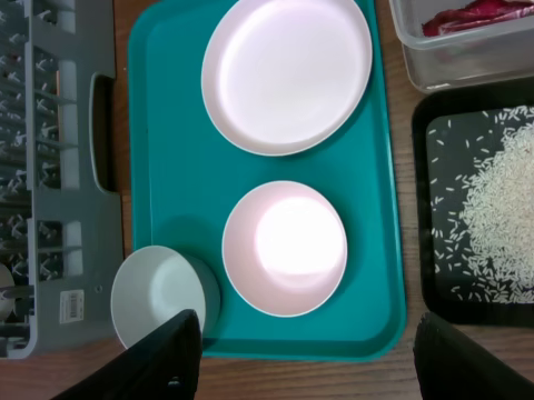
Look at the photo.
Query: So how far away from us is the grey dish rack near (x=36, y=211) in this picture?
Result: about 35.6 cm
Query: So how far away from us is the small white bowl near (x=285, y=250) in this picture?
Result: about 35.6 cm
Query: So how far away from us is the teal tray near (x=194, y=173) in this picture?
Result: about 41.5 cm
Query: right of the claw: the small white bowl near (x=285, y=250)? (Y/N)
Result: N
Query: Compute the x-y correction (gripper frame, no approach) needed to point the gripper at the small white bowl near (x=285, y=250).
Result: left by 2.2 cm / down by 12.3 cm
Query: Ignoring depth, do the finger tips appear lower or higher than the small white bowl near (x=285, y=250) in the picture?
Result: lower
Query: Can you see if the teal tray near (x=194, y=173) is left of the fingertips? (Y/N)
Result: Y
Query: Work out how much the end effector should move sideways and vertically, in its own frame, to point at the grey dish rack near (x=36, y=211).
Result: left by 27.0 cm / down by 8.9 cm
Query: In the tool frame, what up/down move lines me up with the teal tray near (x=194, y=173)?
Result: down by 7.5 cm
